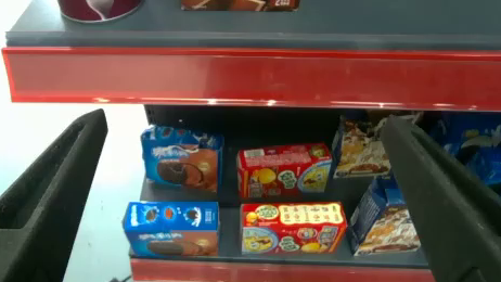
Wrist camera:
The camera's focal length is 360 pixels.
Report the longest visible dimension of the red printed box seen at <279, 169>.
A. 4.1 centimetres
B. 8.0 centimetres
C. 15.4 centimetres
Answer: C
